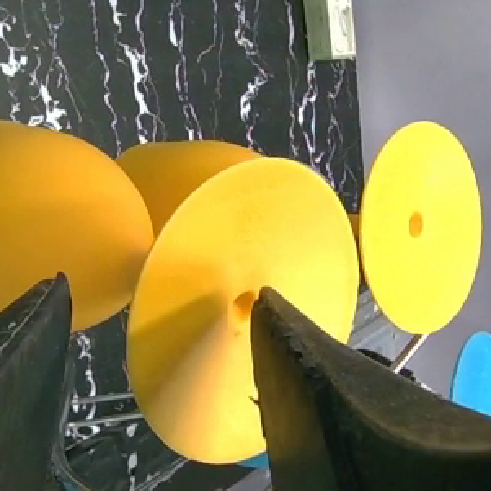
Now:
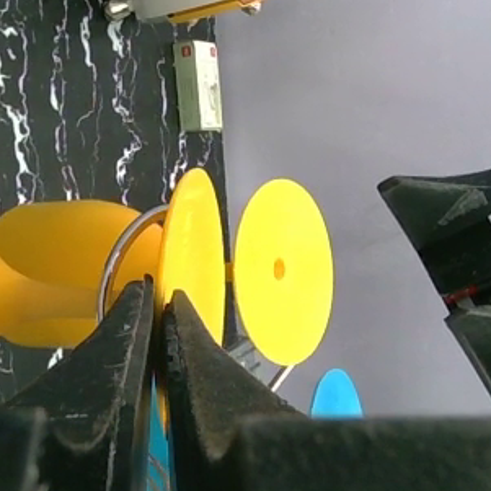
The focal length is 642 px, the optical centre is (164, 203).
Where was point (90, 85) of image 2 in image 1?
[210, 17]
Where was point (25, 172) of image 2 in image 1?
[145, 112]
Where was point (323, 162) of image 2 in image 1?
[472, 88]
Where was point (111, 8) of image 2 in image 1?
out of view
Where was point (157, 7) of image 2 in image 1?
out of view
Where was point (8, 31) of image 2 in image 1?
out of view
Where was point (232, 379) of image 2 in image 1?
on the gripper
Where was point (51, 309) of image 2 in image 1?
hidden
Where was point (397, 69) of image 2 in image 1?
out of view
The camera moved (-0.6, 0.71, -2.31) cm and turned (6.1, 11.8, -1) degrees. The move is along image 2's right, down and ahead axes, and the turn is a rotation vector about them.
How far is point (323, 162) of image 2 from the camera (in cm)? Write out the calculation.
Match in image 1: (472, 88)
Lens distortion: small
Corrected for the turn = (472, 88) rotated by (-6.1, -11.8, 1) degrees = (320, 167)
Shift in y = 167 - 162 = 5 px, too small to triangulate
Depth ~ 89.1 cm
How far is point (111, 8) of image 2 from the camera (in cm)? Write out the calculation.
Match in image 1: out of view, so can't triangulate
Depth ~ 68.2 cm
